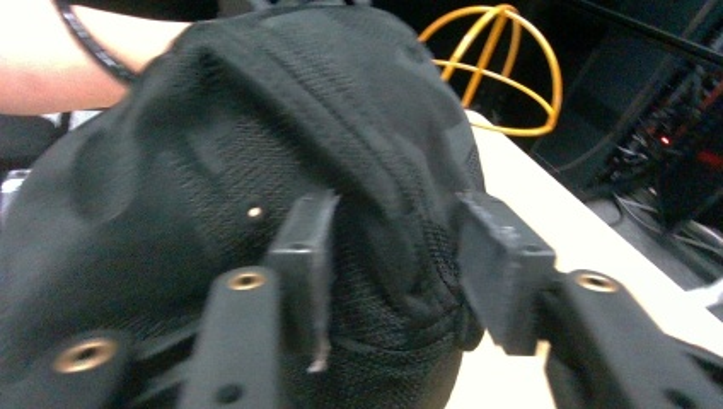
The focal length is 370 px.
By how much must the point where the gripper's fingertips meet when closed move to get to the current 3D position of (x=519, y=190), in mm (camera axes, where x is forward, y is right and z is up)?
(483, 246, 29)

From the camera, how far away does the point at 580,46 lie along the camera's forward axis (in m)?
1.321

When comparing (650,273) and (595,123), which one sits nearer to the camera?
(650,273)

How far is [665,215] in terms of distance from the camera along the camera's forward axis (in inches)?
63.64

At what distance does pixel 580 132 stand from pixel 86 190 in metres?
1.791

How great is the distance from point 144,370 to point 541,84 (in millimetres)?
1663

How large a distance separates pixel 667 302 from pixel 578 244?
11.9 cm

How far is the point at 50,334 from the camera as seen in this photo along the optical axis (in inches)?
3.69

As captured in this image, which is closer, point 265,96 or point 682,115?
point 265,96

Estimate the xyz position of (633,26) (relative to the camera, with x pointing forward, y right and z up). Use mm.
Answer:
(1074, 796, 519)

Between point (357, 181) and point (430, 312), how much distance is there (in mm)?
49

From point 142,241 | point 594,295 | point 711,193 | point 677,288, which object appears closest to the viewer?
point 594,295

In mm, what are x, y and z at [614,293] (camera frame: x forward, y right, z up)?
(66, 46, -16)

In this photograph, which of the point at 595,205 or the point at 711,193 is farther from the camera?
the point at 595,205

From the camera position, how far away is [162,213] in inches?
3.72

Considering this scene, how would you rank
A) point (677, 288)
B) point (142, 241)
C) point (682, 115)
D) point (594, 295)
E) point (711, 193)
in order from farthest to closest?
1. point (682, 115)
2. point (711, 193)
3. point (677, 288)
4. point (142, 241)
5. point (594, 295)

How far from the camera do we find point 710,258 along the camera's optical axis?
165.2cm

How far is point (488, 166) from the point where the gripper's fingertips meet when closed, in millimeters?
566

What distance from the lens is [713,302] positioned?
1390 millimetres

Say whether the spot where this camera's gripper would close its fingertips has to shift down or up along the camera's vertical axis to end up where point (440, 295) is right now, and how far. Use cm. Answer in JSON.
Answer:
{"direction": "down", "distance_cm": 2.3}

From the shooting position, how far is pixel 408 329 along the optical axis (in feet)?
0.367

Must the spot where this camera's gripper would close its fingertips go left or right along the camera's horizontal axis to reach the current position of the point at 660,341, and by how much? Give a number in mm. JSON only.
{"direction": "right", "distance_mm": 36}

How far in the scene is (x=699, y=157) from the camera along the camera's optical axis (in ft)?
5.118

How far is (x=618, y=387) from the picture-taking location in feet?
0.160

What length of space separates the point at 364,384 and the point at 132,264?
73 millimetres

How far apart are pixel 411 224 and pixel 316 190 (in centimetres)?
3.0

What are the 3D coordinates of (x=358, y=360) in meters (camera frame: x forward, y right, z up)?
(0.109, -0.001, -0.046)
